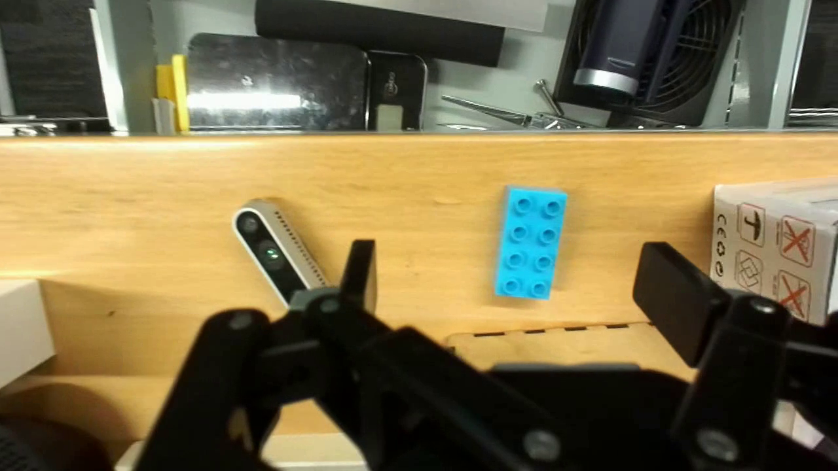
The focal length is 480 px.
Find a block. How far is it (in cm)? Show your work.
Pixel: (533, 205)
Edges: (524, 297), (536, 188)
Size in pixels = √((536 − 524)² + (297 − 188)²) = 110 px
True size ≈ 7.1 cm
Depth = focal length × true size / size in pixels = 480 × 7.1 / 110 = 31.0 cm
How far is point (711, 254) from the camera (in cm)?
30.8
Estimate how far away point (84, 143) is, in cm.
30.6
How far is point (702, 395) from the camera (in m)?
0.077
